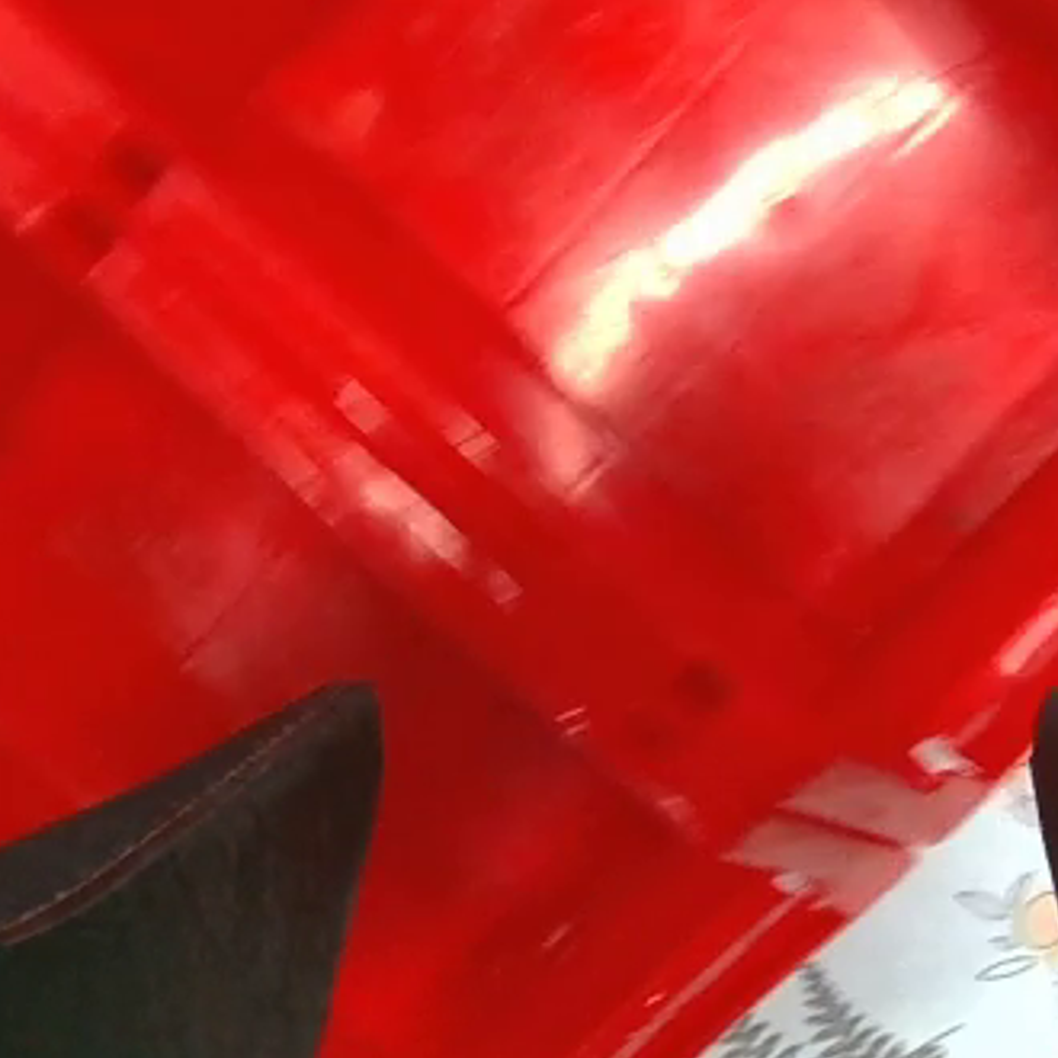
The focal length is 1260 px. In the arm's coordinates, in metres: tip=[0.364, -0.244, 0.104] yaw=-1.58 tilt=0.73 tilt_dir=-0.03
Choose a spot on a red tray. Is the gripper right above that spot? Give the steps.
Red tray: pixel (674, 283)
Spot straight below the gripper: (706, 694)
Gap right in the image ≈ -0.005 m
Gap up in the image ≈ 0.057 m
Image right, in the arm's axes = (cos(yaw), sin(yaw)) = (cos(-1.58), sin(-1.58)) = (-0.009, -1.000)
Image up, in the arm's axes = (-sin(yaw), cos(yaw)) = (1.000, -0.009)
Move = gap right × image right + gap up × image up = -0.005 × (-0.009, -1.000) + 0.057 × (1.000, -0.009) = (0.057, 0.004) m
New position = tip + move = (0.364, -0.244) + (0.057, 0.004) = (0.421, -0.240) m
Distance to move = √(0.057² + 0.004²) = 0.057 m
Lined up (within 0.02 m)? 0.057 ≥ 0.02, so no
